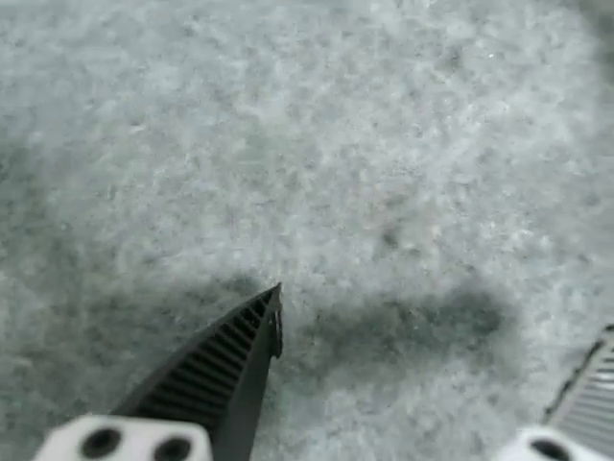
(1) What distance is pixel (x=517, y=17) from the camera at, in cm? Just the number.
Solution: 13.1
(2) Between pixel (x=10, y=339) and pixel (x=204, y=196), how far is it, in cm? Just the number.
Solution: 7.7
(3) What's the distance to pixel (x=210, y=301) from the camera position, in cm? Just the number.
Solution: 13.3
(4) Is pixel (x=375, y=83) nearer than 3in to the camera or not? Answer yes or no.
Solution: No
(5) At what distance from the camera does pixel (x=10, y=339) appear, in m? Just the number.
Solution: 0.138
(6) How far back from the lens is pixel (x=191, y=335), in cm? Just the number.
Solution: 13.4
